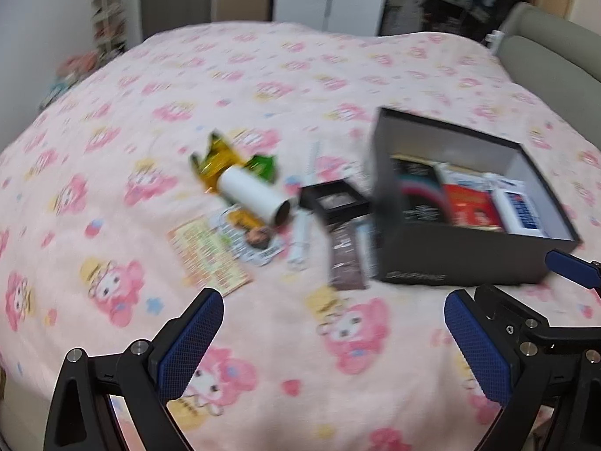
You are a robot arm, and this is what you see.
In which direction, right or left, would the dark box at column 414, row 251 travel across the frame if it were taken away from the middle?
right
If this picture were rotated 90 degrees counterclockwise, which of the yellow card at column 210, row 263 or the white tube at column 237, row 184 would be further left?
the white tube
